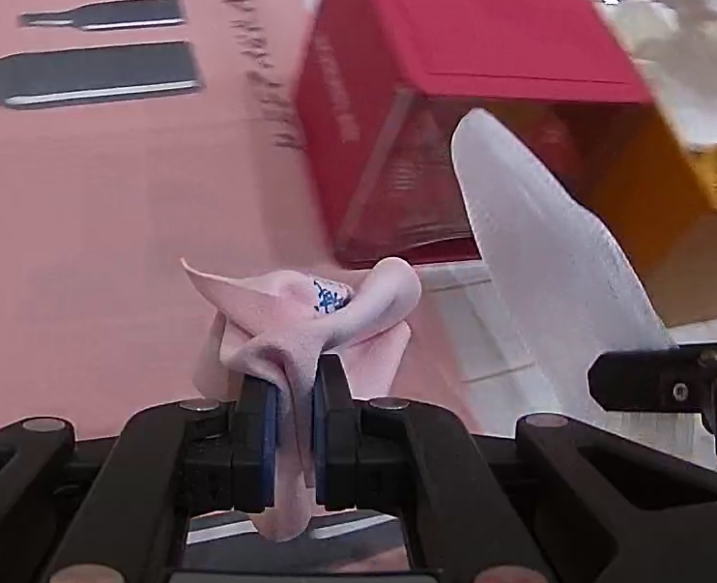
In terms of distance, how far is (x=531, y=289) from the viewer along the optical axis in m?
0.216

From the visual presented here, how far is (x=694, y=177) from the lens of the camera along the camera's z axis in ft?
0.875

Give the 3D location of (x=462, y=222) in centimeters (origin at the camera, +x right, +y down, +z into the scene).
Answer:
(4.8, -3.1, 33.2)

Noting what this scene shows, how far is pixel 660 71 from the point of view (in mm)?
323

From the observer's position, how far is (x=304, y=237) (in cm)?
33.9

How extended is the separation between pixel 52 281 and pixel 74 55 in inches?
5.63

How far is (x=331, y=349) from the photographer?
142mm

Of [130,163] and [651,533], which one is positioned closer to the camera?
[651,533]

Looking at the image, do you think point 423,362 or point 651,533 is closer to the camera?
point 651,533

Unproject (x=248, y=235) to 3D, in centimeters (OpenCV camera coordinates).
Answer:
(-5.1, -2.6, 33.1)

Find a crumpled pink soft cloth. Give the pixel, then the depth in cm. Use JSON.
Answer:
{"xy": [300, 321], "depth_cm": 13.9}

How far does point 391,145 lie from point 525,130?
0.185ft

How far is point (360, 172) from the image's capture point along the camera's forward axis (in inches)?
11.62

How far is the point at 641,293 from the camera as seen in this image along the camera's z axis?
0.667 ft

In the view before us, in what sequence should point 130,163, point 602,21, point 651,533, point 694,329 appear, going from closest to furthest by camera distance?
point 651,533
point 602,21
point 130,163
point 694,329

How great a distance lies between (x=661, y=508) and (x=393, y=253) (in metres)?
0.259

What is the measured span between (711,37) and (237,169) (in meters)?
0.245

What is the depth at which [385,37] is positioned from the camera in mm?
255
